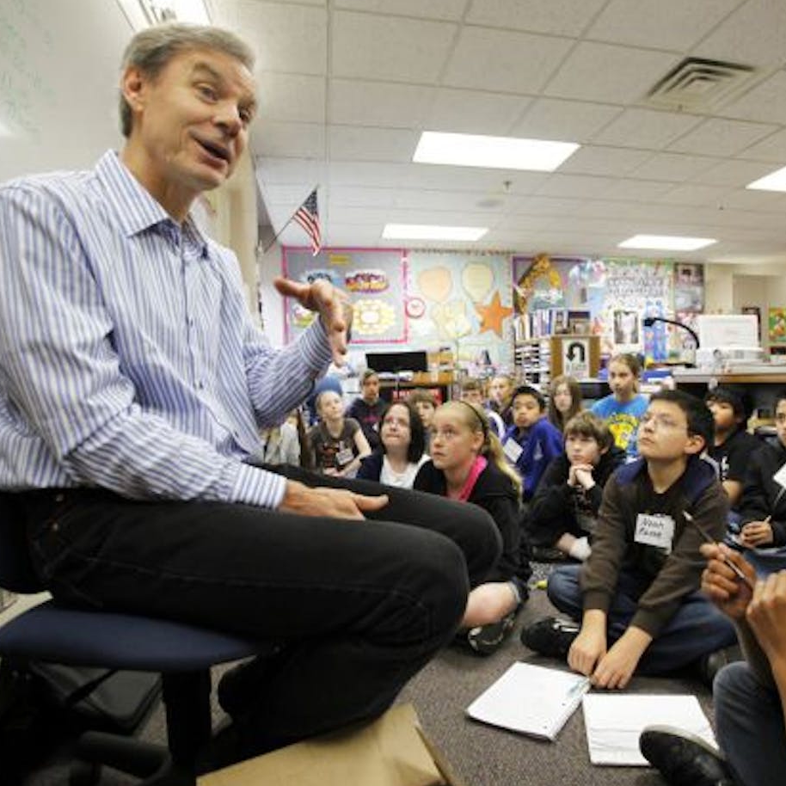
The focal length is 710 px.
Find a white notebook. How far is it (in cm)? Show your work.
Position in the image: (631, 721)
Endpoints: (587, 731), (703, 714)
Apparent size = √((703 - 587)² + (731 - 714)²) = 117 px
Actual size ≈ 25.0 cm
Distance from the camera = focal length × actual size / apparent size = 710 × 25.0 / 117 = 151.7 cm
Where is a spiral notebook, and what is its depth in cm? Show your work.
Position in the image: (531, 700)
Endpoints: (467, 710), (590, 687)
Apparent size = √((590 - 467)² + (710 - 687)²) = 125 px
Actual size ≈ 28.3 cm
Distance from the camera = focal length × actual size / apparent size = 710 × 28.3 / 125 = 160.7 cm
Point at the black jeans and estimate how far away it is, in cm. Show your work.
Position in the image: (280, 585)
Endpoints: (33, 549), (460, 615)
Apparent size = √((460 - 33)² + (615 - 549)²) = 432 px
Actual size ≈ 54.9 cm
Distance from the camera = focal length × actual size / apparent size = 710 × 54.9 / 432 = 90.2 cm
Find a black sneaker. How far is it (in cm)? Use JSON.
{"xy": [683, 761], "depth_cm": 123.1}
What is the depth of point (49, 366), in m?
0.870
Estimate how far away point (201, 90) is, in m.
1.050
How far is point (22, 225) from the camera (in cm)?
89.7
